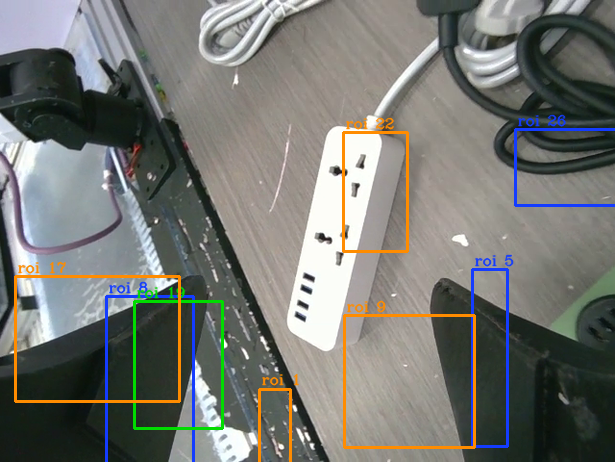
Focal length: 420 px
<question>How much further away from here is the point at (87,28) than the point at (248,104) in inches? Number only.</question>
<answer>10.3</answer>
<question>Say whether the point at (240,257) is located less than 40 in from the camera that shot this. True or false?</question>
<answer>True.</answer>
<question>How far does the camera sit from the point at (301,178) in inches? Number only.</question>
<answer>14.2</answer>
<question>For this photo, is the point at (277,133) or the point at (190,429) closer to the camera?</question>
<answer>point at (277,133)</answer>
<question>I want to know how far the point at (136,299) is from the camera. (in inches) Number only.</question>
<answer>21.1</answer>
